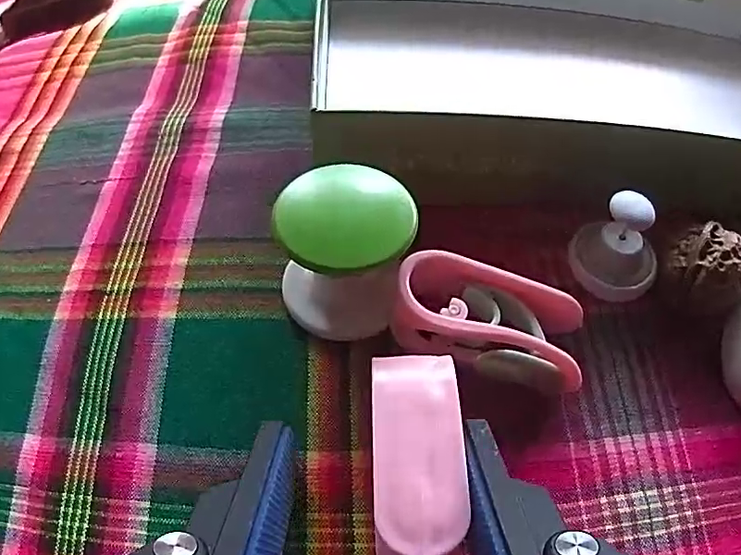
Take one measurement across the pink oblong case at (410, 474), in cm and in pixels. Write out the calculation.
Physical size ≈ 1.8 cm
Edges: (372, 474), (466, 474)
Size in pixels = 466 − 372 = 94 px
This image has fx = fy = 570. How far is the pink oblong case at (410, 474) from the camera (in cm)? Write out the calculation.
Depth = focal length × physical size ÷ size in pixels = 570 × 1.8 ÷ 94 = 10.9 cm
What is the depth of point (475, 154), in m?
0.156
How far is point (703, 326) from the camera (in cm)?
14.8
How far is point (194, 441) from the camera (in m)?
0.128
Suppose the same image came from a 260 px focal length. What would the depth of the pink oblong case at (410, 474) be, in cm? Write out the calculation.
Depth = focal length × physical size ÷ size in pixels = 260 × 1.8 ÷ 94 = 5.0 cm
